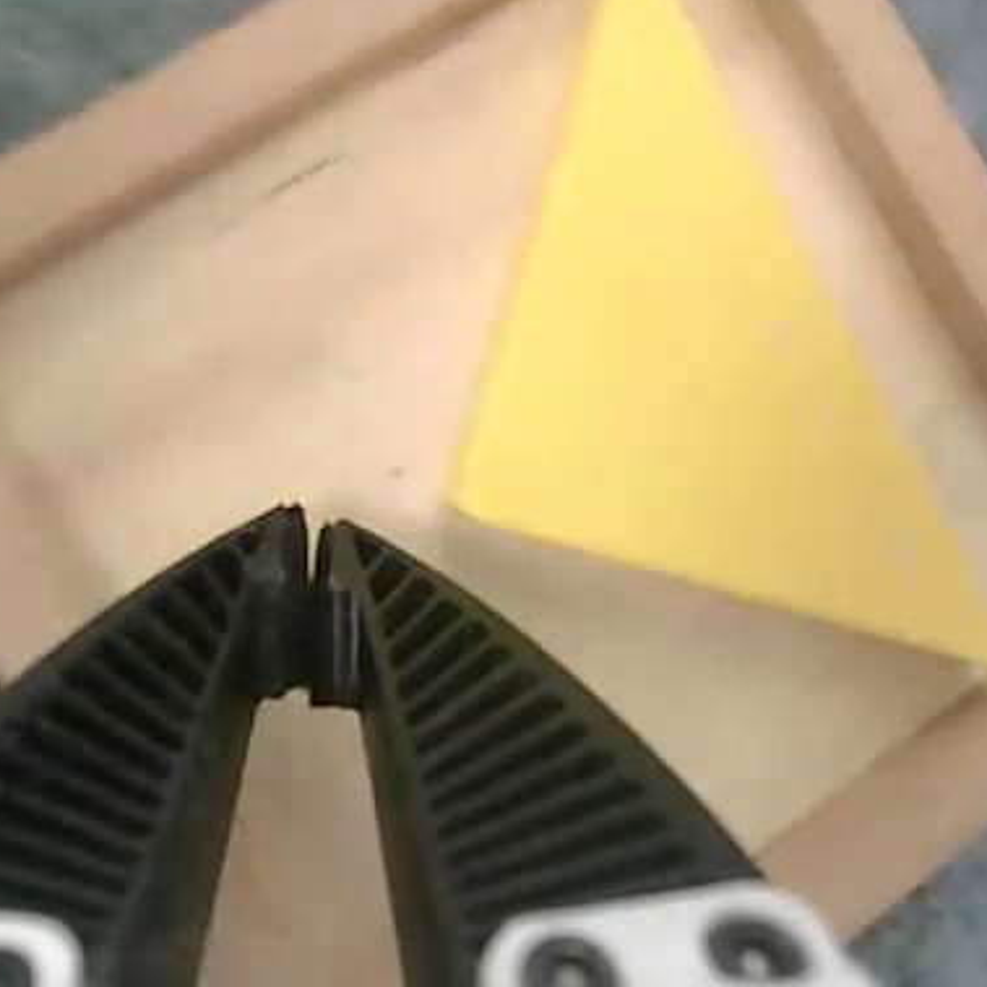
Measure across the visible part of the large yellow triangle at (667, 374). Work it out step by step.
Physical size ≈ 5.5 cm
Opposite edges: (451, 488), (827, 291)
Size in pixels = √((827 − 451)² + (488 − 291)²) = 424 px
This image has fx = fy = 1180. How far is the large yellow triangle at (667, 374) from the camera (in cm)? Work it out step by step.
Depth = focal length × physical size ÷ size in pixels = 1180 × 5.5 ÷ 424 = 15.3 cm
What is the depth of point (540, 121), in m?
0.150
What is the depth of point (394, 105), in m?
0.147
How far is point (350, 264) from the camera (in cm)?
14.5
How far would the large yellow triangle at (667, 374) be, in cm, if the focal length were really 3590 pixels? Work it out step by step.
Depth = focal length × physical size ÷ size in pixels = 3590 × 5.5 ÷ 424 = 46.6 cm
